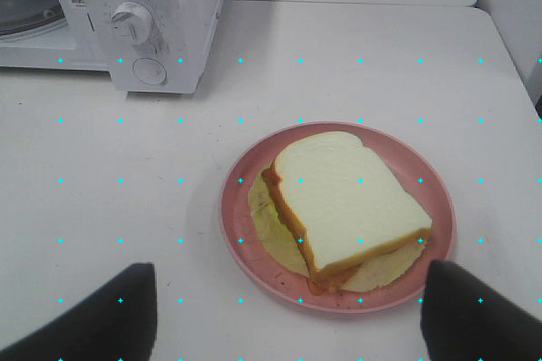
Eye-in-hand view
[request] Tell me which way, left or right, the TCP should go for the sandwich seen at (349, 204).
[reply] The answer is right.
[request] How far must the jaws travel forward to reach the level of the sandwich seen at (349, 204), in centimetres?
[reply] Around 24.1 centimeters forward.
